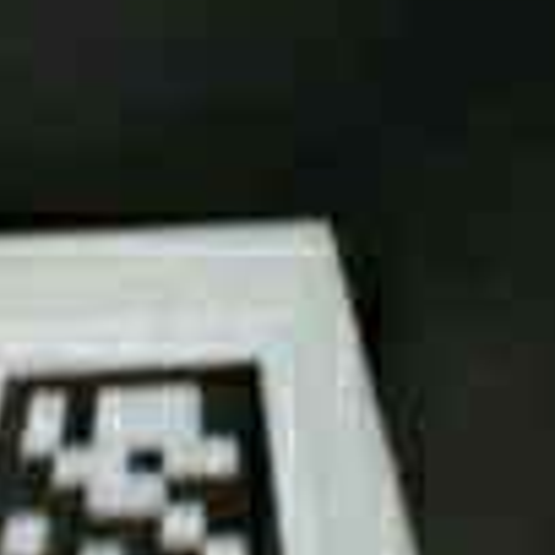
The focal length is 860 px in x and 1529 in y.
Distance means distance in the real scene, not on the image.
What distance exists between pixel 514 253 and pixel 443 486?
17 millimetres

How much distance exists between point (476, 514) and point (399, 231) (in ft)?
0.072

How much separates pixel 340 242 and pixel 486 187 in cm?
1.6

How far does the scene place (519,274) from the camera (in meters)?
0.096

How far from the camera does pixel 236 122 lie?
8.9cm

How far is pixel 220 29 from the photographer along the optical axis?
8.7 centimetres

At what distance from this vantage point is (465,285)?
0.095m

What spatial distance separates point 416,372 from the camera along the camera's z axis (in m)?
0.097

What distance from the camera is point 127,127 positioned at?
8.8cm

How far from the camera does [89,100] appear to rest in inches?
3.44

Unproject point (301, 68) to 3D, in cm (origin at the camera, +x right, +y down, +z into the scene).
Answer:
(0.3, -1.2, 8.9)

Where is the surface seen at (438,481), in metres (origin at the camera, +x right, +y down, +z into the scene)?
(0.018, 0.013, 0.100)

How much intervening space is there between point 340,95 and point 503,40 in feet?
0.056

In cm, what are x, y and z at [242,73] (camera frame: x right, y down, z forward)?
(-0.4, -1.2, 8.8)

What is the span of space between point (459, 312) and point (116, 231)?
0.124 ft

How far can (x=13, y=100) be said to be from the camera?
8.7 centimetres

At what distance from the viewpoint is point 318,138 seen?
9.0cm

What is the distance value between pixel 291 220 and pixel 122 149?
0.72 inches
